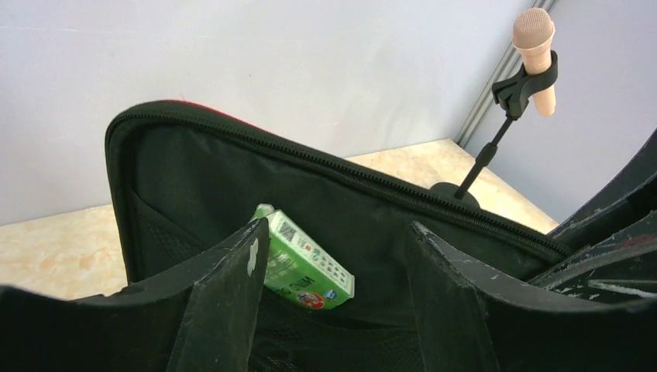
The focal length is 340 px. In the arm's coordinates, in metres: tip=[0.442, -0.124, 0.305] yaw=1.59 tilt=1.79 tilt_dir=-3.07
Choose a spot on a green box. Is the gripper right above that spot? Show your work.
Green box: at (307, 277)
Going straight down, the gripper lands at: (324, 258)
Error right in the picture ≈ -0.006 m
Error up in the picture ≈ -0.006 m
Picture right, in the arm's axes = (cos(yaw), sin(yaw)) = (cos(1.59), sin(1.59)) = (-0.019, 1.000)
Picture up, in the arm's axes = (-sin(yaw), cos(yaw)) = (-1.000, -0.019)
Move = error right · picture right + error up · picture up = -0.006 · (-0.019, 1.000) + (-0.006) · (-1.000, -0.019) = (0.006, -0.006) m
New position = tip + move = (0.442, -0.124) + (0.006, -0.006) = (0.448, -0.130) m
Distance to move = √(0.006² + (-0.006)²) = 0.008 m
Lined up (within 0.02 m)? 0.008 < 0.02, so yes
